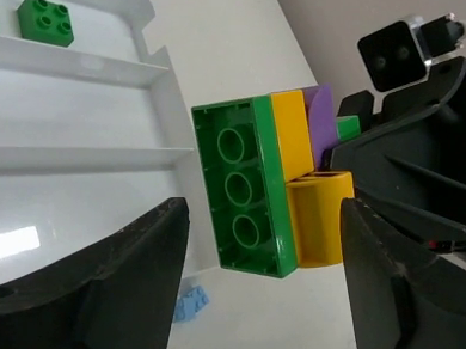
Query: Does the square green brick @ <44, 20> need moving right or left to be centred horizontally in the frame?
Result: right
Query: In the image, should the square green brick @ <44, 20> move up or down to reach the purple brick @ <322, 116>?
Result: down
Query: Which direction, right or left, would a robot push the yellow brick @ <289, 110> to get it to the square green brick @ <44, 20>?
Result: left
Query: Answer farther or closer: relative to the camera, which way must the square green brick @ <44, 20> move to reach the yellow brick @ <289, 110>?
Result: closer
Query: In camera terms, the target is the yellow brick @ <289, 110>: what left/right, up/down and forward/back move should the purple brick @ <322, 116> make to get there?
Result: 1.3 centimeters left / 0.1 centimeters up / 1.7 centimeters back
